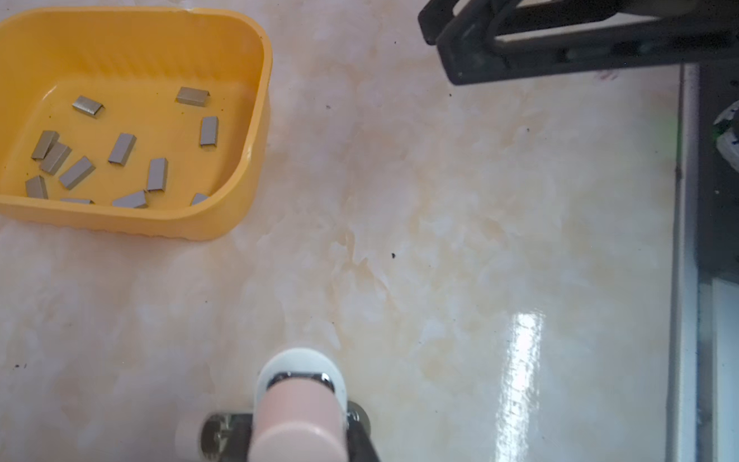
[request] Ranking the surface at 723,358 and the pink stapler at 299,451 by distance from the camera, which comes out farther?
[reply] the surface at 723,358
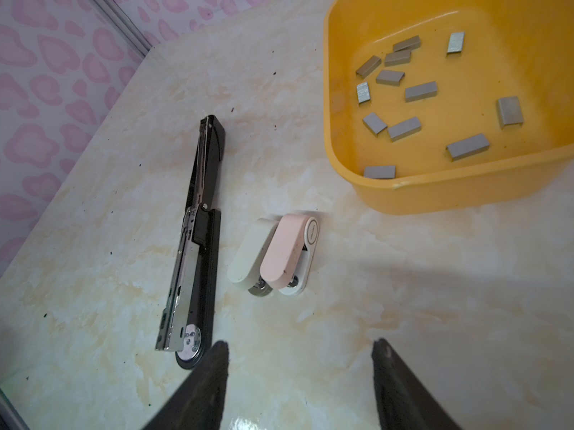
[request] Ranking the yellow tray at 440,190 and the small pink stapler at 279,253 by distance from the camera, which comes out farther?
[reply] the small pink stapler
